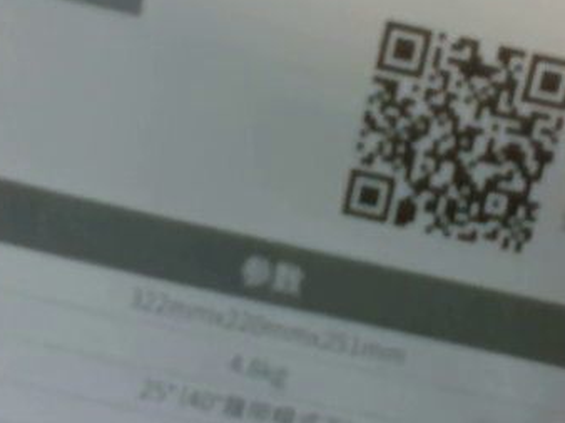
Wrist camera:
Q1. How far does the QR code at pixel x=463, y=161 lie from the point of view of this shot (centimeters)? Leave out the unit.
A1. 12.1

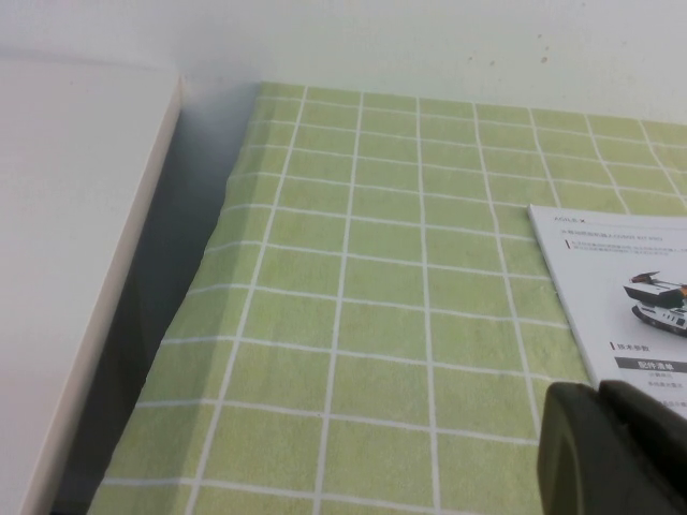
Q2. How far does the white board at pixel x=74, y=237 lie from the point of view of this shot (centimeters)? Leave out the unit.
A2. 38.8

